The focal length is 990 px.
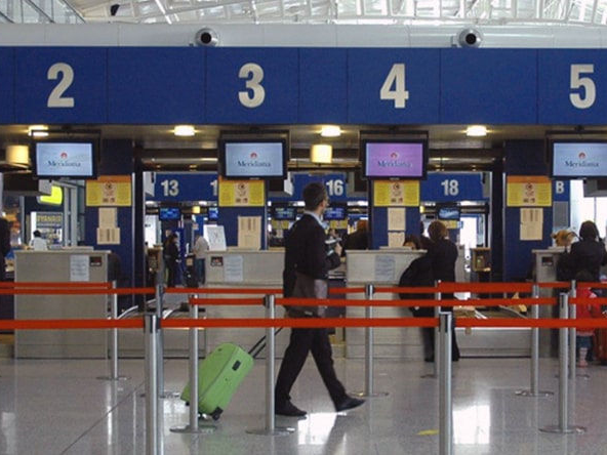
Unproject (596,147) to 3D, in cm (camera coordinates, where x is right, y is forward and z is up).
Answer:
(353, 1186, 97)

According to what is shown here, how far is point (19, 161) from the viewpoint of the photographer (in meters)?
13.9

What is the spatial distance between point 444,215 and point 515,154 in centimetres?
1216

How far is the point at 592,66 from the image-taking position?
11408 millimetres

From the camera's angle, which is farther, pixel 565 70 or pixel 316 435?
pixel 565 70

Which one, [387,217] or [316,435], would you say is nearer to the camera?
[316,435]

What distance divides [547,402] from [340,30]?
5.87 meters

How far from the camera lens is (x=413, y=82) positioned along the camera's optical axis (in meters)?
11.5

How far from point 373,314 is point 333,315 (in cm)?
73

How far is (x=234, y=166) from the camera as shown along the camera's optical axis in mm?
11817

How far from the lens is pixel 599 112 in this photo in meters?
11.4

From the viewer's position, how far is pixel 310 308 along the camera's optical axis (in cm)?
697

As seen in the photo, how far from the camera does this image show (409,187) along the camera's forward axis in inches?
526

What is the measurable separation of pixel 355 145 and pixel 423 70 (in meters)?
3.26

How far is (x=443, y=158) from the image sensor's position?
14.4 m

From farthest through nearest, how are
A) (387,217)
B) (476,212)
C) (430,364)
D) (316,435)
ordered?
(476,212), (387,217), (430,364), (316,435)

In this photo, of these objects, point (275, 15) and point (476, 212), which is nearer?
point (476, 212)

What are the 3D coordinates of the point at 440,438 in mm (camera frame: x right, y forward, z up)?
(720, 5189, -1108)

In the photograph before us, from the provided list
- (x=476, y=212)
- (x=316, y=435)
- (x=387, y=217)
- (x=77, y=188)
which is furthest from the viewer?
(x=77, y=188)

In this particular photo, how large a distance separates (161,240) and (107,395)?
20867 mm

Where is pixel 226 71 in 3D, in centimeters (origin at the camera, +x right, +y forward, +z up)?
(-90, 1148, 181)

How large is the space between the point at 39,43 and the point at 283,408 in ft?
22.9

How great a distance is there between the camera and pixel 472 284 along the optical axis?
9.54 metres
